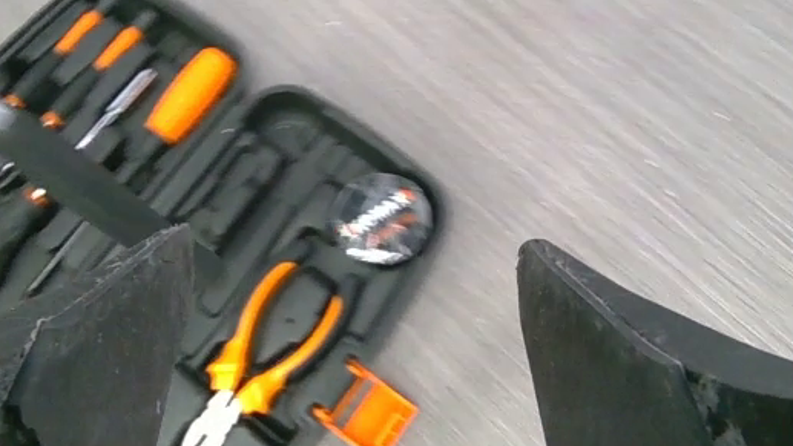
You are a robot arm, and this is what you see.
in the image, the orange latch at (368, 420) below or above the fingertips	below
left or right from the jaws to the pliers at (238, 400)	left
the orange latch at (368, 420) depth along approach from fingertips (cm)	4.3
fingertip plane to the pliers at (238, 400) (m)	0.049
